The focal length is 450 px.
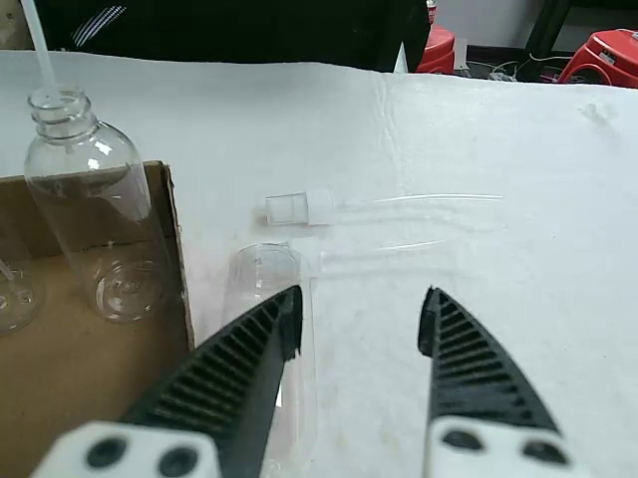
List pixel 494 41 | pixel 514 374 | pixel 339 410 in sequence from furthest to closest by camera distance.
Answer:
pixel 494 41, pixel 339 410, pixel 514 374

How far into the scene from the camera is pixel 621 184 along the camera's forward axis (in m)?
0.351

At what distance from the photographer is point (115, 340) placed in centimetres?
21.6

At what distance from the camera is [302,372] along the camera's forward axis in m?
0.214

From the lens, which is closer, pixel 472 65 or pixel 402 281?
pixel 402 281

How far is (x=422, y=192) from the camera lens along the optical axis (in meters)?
0.319

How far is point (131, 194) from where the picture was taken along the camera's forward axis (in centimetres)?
17.6

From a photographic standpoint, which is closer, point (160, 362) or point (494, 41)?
point (160, 362)

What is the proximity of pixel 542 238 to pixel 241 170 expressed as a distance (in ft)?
0.687

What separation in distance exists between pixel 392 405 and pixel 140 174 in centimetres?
14.9

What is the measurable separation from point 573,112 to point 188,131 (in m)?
0.349

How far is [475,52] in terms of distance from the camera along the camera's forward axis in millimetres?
1578

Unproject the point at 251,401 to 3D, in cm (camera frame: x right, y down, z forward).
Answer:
(-1.6, 3.4, 9.4)

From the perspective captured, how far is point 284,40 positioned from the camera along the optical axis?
0.490 meters

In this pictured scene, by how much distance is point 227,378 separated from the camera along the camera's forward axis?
9.4cm

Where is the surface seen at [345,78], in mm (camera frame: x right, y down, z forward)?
(18, -153, 428)

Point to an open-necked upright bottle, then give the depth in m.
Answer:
(95, 220), 0.173 m

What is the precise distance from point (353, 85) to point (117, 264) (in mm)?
296
